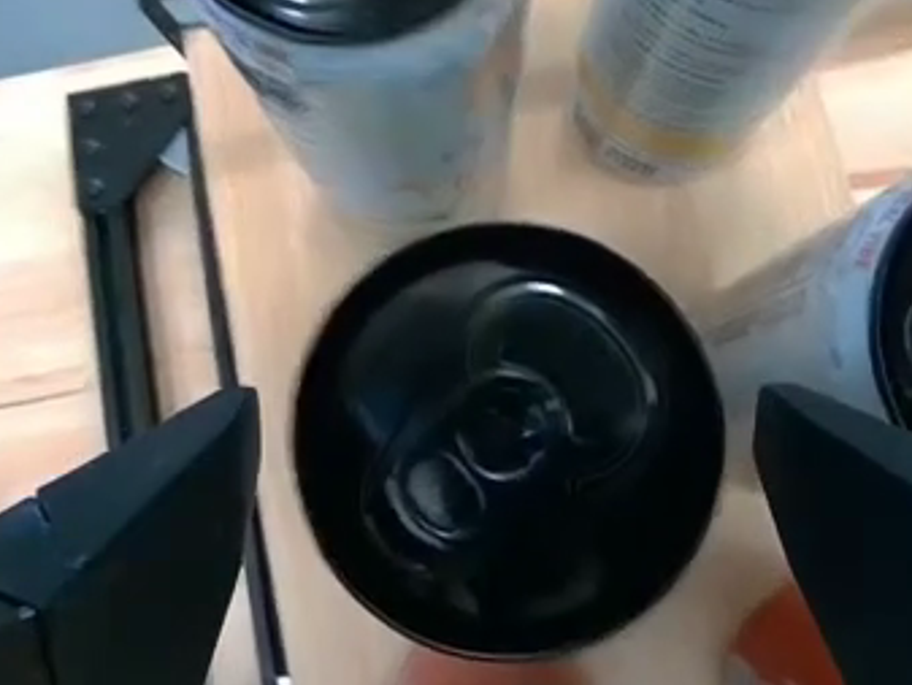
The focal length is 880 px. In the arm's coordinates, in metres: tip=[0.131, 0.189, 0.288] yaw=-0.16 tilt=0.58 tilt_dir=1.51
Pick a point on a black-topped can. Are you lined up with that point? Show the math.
Black-topped can: at (512, 421)
Going straight down, the gripper lands at: (516, 428)
Offset right in the image ≈ -0.001 m
Offset up in the image ≈ 0.001 m
Image right, in the arm's axes = (cos(yaw), sin(yaw)) = (cos(-0.16), sin(-0.16)) = (0.987, -0.159)
Image up, in the arm's axes = (-sin(yaw), cos(yaw)) = (0.159, 0.987)
Move = offset right × image right + offset up × image up = -0.001 × (0.987, -0.159) + 0.001 × (0.159, 0.987) = (-0.001, 0.001) m
Goal = tip + move = (0.131, 0.189) + (-0.001, 0.001) = (0.130, 0.190) m
Distance to move = √((-0.001)² + 0.001²) = 0.001 m
Lined up (within 0.02 m)? 0.001 < 0.02, so yes
